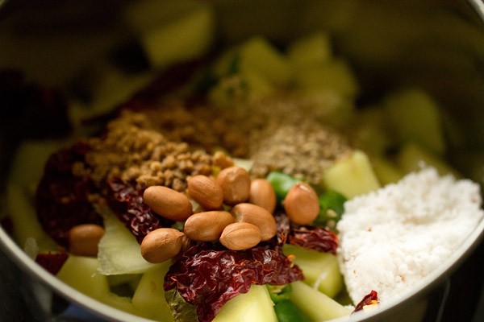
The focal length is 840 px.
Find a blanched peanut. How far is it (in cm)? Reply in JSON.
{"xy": [207, 225], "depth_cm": 23.8}
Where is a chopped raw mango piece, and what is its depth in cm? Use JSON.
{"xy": [119, 249], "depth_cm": 25.1}
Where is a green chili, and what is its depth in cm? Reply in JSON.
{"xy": [330, 208], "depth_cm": 26.6}
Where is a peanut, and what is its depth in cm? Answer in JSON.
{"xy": [168, 203], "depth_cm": 24.3}
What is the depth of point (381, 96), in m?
0.33
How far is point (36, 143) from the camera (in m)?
0.29
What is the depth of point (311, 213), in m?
0.26
